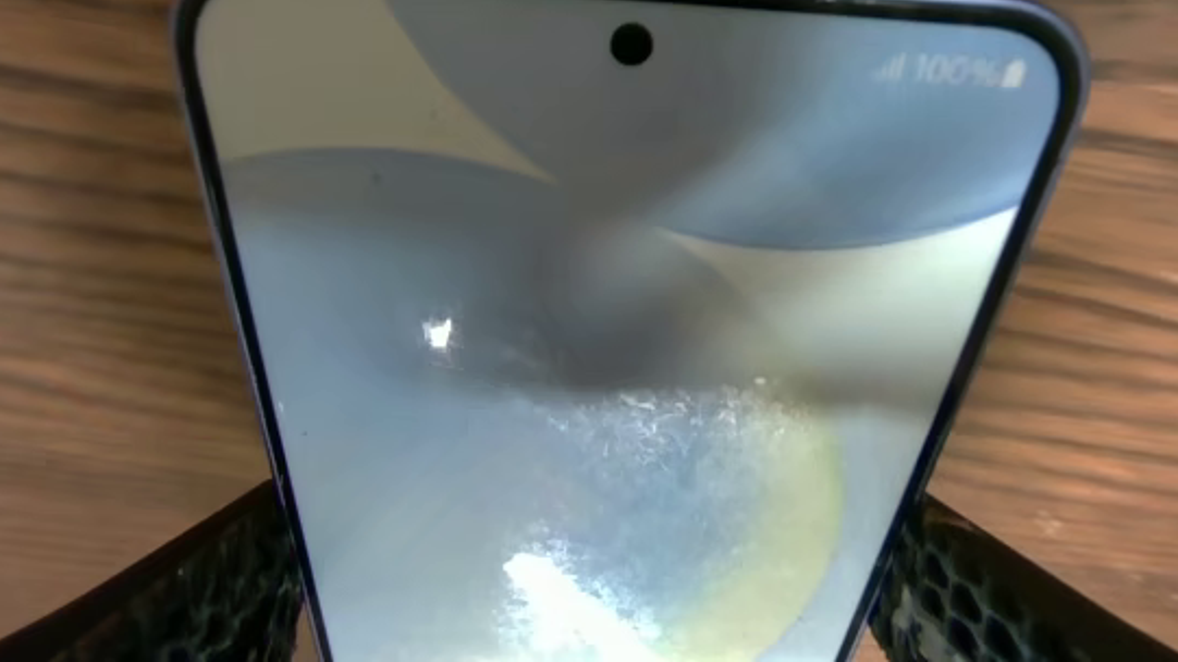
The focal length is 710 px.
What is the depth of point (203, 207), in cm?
8.1
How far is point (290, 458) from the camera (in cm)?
7.9
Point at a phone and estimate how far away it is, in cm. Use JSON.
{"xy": [626, 205], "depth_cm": 6.4}
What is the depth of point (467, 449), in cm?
7.7
